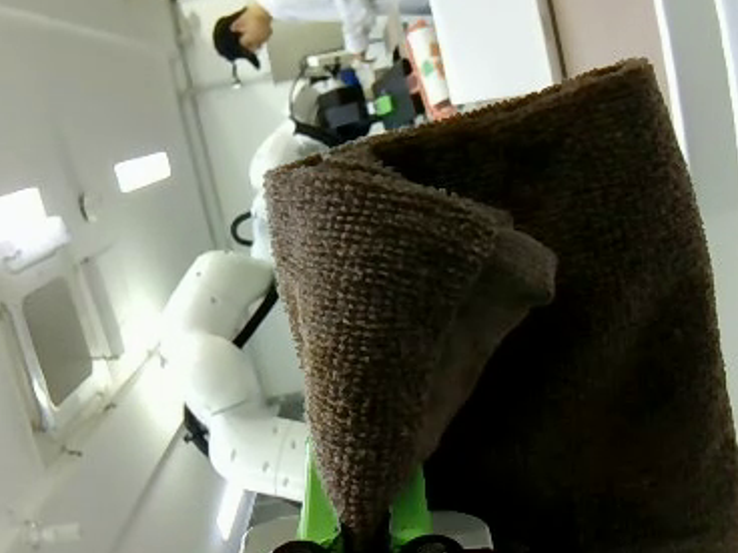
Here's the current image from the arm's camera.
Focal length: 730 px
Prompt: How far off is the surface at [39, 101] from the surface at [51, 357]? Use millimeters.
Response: Approx. 1344 millimeters

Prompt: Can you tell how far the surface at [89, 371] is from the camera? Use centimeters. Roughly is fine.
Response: Approx. 336 centimeters

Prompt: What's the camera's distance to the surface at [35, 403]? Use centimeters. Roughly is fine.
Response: Approx. 279 centimeters

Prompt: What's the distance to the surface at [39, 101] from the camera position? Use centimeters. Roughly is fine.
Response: Approx. 340 centimeters

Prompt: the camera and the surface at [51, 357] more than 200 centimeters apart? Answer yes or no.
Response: Yes

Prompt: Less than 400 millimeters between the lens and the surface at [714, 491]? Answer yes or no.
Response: Yes

